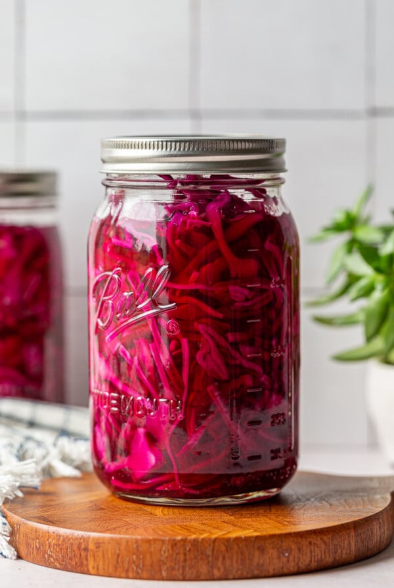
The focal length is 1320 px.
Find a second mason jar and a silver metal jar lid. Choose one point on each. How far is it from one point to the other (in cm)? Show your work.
Second mason jar: at (194, 322), depth ≈ 62.5 cm
Silver metal jar lid: at (193, 153), depth ≈ 62.2 cm
Gap across the image ≈ 8.0 cm
Depth gap = 62.5 − 62.2 = 0.3 cm
Distance = √(gap across the image² + depth gap²) = √(8.0² + 0.3²) = 8.0 cm
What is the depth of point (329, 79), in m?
0.929
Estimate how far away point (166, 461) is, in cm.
63.3
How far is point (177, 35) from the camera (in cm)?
93.1
